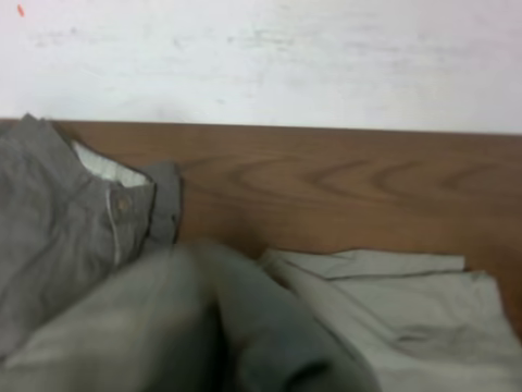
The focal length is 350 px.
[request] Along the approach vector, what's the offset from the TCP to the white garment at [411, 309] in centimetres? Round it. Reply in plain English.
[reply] 23 cm along the approach axis.
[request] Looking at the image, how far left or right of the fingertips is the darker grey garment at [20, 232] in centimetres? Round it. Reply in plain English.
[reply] Maybe 24 cm left.
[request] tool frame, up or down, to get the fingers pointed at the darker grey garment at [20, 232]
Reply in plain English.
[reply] Go down.
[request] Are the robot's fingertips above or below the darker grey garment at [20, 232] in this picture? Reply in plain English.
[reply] In the picture, the robot's fingertips are below the darker grey garment at [20, 232].
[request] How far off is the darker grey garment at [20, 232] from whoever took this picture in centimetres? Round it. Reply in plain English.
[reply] Approximately 37 cm.
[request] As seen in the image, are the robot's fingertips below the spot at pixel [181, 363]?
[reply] No.
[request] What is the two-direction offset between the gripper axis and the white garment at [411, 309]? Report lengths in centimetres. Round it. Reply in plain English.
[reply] Move the gripper 19 cm right and 22 cm down.
